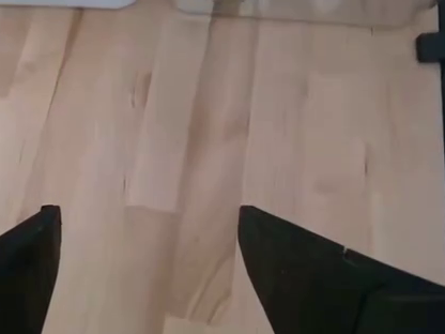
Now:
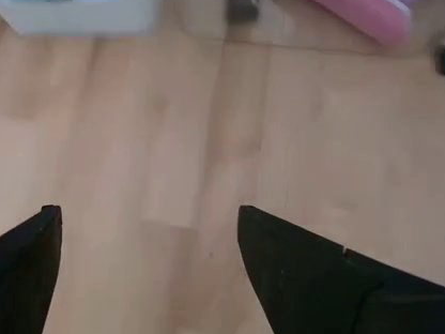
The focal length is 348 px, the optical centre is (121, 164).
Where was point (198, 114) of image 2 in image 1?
[183, 94]
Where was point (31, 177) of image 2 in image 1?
[6, 160]
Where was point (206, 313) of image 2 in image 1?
[191, 299]
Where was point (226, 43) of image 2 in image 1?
[213, 17]
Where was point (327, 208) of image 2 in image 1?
[312, 193]
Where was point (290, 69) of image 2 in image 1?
[278, 49]
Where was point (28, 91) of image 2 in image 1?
[1, 66]
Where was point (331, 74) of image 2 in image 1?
[318, 55]
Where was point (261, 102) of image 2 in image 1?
[248, 83]
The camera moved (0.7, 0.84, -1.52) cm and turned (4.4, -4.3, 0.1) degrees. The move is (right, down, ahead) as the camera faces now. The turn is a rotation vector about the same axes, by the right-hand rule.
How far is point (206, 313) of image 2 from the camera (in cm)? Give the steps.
Match in image 1: (191, 299)
Lens distortion: small
Without the rotation = (191, 299) rotated by (-4.4, 4.3, -0.1) degrees = (222, 334)
Parallax in y = 334 - 313 = 21 px
Pixels from centre = 334 - 164 = 170 px
Depth = (focal length · move down - pixels from centre · move ahead) / parallax = (348 · 0.84 - 170 · (-1.52)) / 21 = (292.32 - (-258.4)) / 21 = 550.72 / 21 = 26.2 cm
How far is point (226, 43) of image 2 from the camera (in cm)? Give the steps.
Match in image 1: (213, 17)
Lens distortion: small
Without the rotation = (213, 17) rotated by (-4.4, 4.3, -0.1) degrees = (238, 44)
Parallax in x = 238 - 226 = 12 px
Pixels from centre = 238 - 121 = 117 px
Depth = (focal length · move right - pixels from centre · move ahead) / parallax = (348 · 0.7 - 117 · (-1.52)) / 12 = (243.6 - (-177.84)) / 12 = 421.44 / 12 = 35.1 cm
